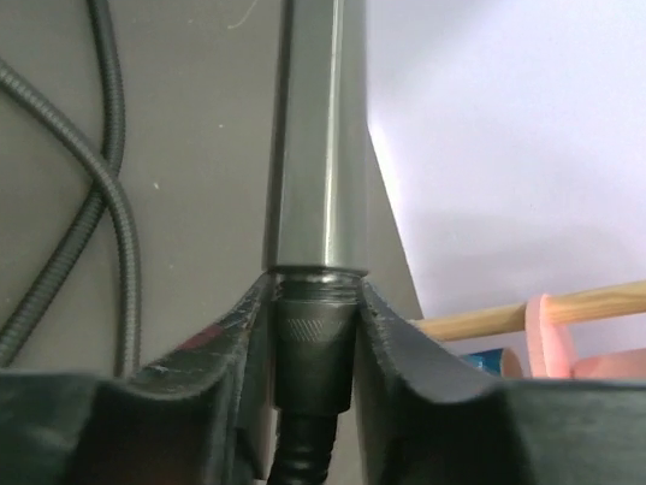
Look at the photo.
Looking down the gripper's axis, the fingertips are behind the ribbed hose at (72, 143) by 14.4cm.
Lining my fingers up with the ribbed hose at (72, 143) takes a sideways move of 15.6cm left.
